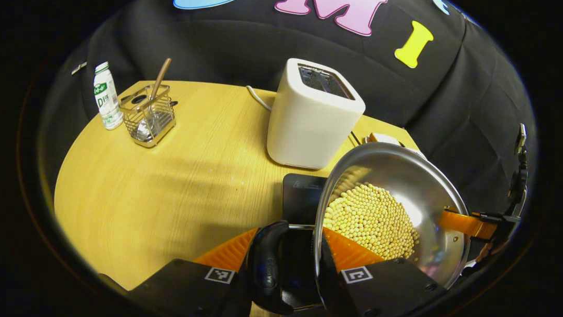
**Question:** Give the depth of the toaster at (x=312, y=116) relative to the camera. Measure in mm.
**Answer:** 215

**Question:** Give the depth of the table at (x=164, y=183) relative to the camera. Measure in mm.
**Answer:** 228

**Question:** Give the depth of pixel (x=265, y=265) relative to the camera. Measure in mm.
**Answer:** 83

